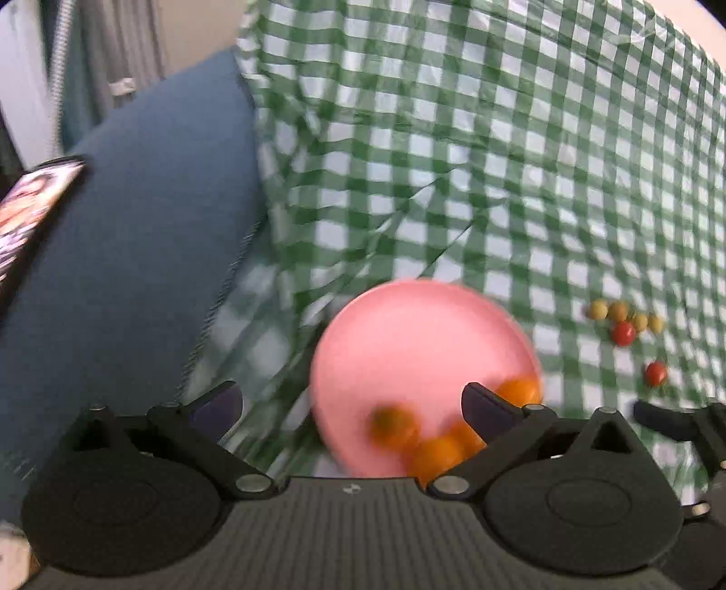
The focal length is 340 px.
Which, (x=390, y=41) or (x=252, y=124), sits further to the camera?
(x=390, y=41)

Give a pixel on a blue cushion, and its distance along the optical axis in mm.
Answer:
[135,236], 174 mm

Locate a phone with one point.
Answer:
(27, 213)

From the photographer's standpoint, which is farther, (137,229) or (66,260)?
(137,229)

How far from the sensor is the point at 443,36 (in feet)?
1.23

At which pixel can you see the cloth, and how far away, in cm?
[499,159], 44.9 cm

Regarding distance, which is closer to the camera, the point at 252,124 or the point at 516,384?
the point at 516,384

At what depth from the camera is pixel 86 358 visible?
0.438 feet

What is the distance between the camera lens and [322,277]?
0.33 metres

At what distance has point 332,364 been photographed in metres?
0.26

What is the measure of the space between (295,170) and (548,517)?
16.04 inches

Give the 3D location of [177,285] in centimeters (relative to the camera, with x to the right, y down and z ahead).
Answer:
(-11.9, -1.1, 20.4)

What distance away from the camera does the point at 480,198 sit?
1.401 ft

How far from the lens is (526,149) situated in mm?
437

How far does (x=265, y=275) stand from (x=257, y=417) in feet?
0.43

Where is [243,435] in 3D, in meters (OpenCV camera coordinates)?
(-0.079, 0.095, 0.219)

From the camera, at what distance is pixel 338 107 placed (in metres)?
0.41

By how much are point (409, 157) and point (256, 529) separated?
18.60 inches

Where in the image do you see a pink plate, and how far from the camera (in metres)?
(409,336), 0.297 metres

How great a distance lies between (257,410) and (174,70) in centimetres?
90.7

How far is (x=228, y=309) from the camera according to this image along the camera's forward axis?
27.7 centimetres
